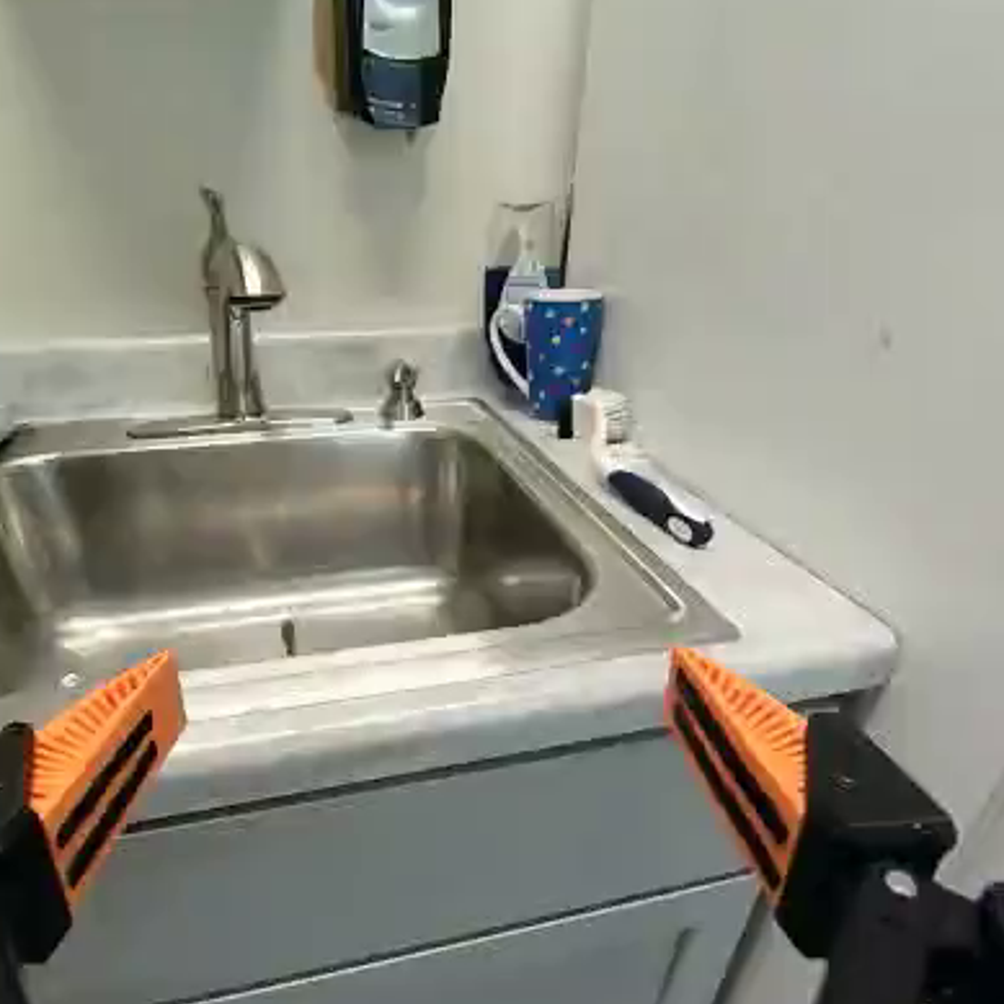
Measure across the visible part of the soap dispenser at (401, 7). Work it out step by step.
Real size ≈ 12.1 cm
Edges: (331, 7), (450, 7)
Size in the image = 450 - 331 = 119 px
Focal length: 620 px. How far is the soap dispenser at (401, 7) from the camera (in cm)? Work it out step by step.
Depth = focal length * real size / size in the image = 620 * 12.1 / 119 = 63.0 cm
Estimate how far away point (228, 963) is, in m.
0.355
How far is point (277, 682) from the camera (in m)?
0.340
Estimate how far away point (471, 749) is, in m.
0.331
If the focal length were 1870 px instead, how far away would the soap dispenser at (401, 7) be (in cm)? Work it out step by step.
Depth = focal length * real size / size in the image = 1870 * 12.1 / 119 = 190.1 cm
